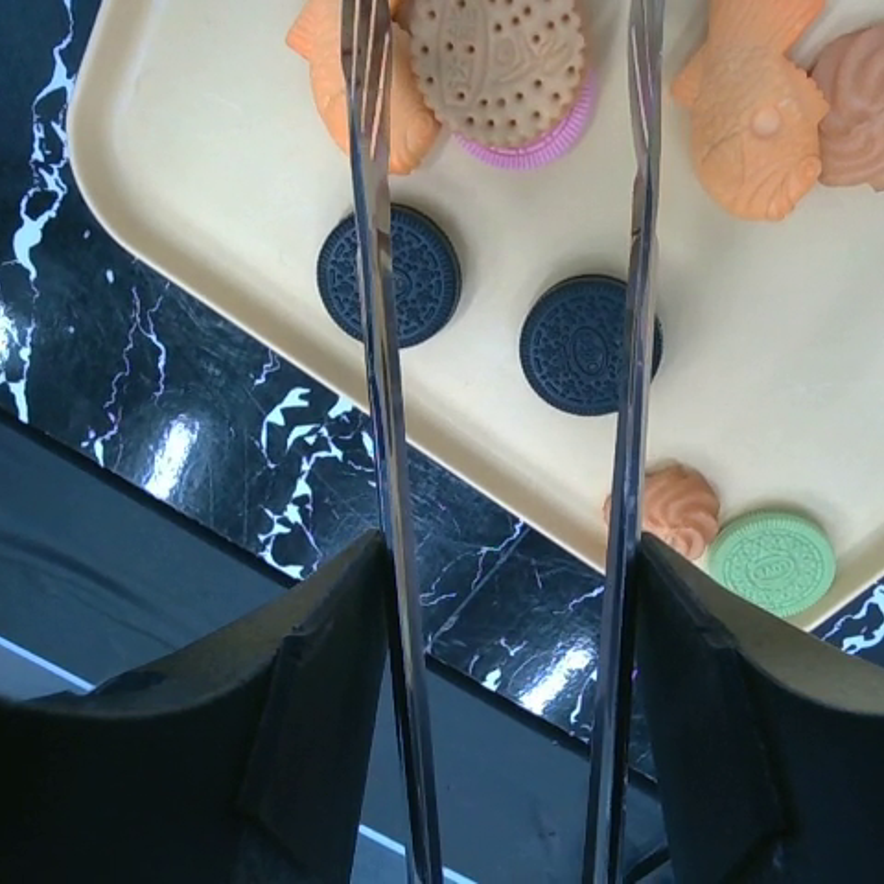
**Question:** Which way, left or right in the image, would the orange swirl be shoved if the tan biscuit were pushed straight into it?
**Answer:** right

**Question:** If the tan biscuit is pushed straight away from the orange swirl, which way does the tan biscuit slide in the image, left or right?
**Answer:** left

